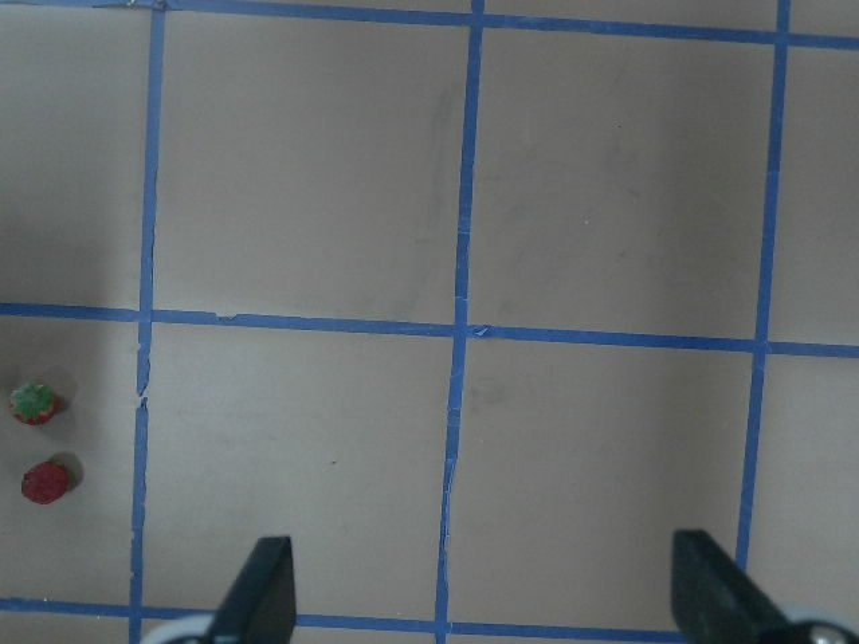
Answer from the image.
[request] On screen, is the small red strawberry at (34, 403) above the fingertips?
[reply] Yep.
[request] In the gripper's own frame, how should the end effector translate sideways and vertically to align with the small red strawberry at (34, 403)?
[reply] Left by 309 mm and down by 31 mm.
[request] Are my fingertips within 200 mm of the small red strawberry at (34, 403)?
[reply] Nope.
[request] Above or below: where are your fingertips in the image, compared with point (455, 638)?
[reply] Above.
